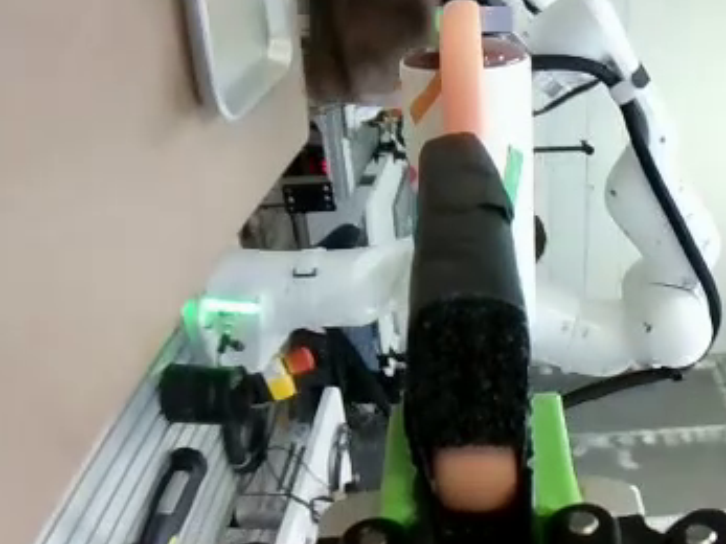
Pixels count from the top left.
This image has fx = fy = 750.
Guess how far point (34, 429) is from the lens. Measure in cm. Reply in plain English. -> The distance from the camera to point (34, 429) is 45.8cm.
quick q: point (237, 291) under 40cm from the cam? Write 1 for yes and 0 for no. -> 0
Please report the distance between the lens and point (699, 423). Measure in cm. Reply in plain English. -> The z-distance from the camera to point (699, 423) is 392.9cm.
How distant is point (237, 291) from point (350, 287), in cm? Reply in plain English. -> The direct distance between point (350, 287) and point (237, 291) works out to 16.2cm.
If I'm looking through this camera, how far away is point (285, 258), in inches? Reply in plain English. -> Point (285, 258) lies at roughly 42.2in from the camera.
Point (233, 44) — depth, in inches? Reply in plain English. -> The distance from the camera to point (233, 44) is 32.6in.
